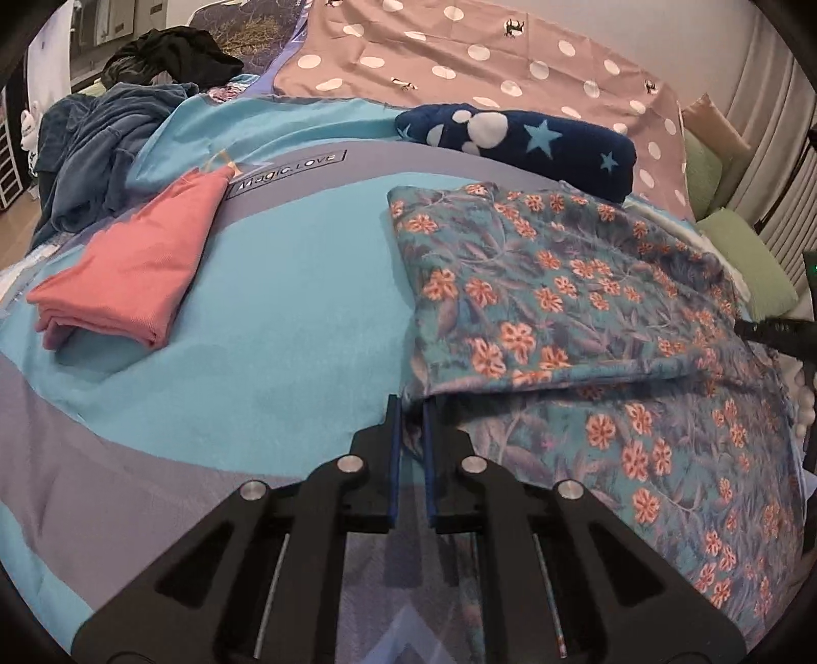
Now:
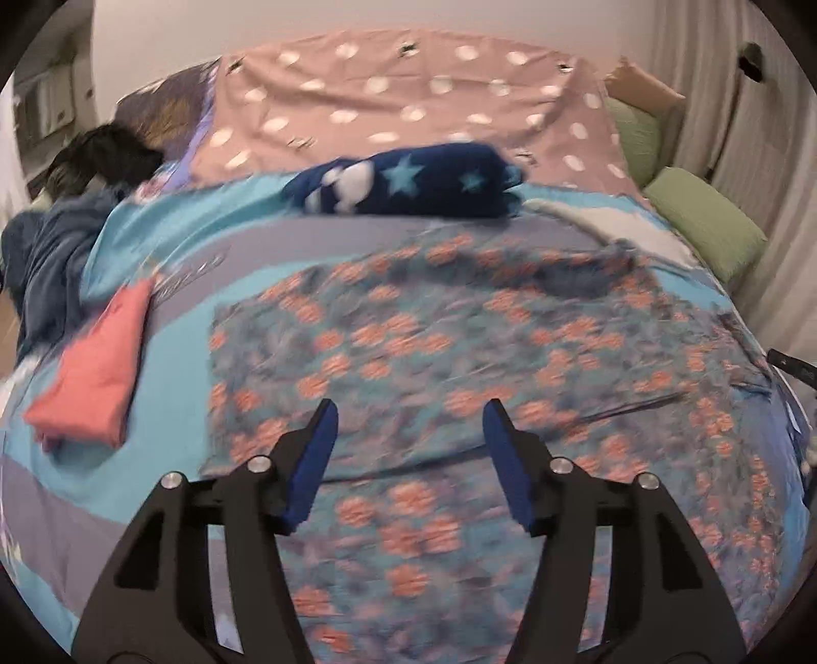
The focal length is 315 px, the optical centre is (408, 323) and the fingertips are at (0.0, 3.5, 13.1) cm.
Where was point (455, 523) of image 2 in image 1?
[667, 447]
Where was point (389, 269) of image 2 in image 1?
[563, 210]
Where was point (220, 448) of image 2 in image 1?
[455, 355]
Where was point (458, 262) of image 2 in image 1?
[615, 224]
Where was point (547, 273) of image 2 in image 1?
[674, 258]
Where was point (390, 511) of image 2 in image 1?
[629, 430]
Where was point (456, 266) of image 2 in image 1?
[613, 227]
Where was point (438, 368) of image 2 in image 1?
[641, 315]
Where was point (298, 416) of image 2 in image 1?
[544, 326]
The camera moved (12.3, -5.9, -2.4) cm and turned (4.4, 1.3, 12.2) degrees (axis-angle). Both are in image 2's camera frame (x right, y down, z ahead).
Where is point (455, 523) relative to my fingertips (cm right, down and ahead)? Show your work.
In image 1: (667, 447)
Lens distortion: too large to triangulate
Depth ≈ 13.8 cm
Right of the camera ≈ 2.4 cm
Down from the camera ≈ 10.4 cm
Offset = (right, down, depth) - fingertips = (2.4, 10.4, 13.8) - (0.0, 3.5, 13.1) = (2.4, 6.9, 0.7) cm
Would the fingertips close on that exact spot? no
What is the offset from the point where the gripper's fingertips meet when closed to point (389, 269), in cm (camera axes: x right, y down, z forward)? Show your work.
In image 1: (563, 210)
Lens distortion: too large to triangulate
Depth ≈ 26.9 cm
Right of the camera = (x - centre x) · depth / focal length = (389 - 408) · 26.9 / 315 = -1.6 cm
Down from the camera = (y - centre y) · depth / focal length = (269 - 323) · 26.9 / 315 = -4.6 cm
Offset = (right, down, depth) - fingertips = (-1.6, -4.6, 26.9) - (0.0, 3.5, 13.1) = (-1.6, -8.1, 13.8) cm
Would the fingertips close on that exact spot? no
